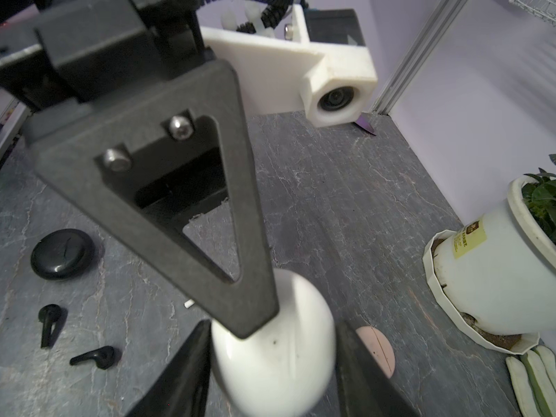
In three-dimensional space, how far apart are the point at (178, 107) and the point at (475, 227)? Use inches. Roughly 15.4 in in a straight line.
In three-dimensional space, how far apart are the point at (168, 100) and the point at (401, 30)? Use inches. Roughly 25.3 in in a straight line.
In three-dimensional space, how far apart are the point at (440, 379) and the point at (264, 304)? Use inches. Roughly 12.8 in in a straight line.
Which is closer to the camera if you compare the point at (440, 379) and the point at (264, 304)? The point at (264, 304) is closer.
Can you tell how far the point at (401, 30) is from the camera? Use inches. Maybe 20.4 in.
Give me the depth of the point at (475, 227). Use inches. 12.7 in from the camera.
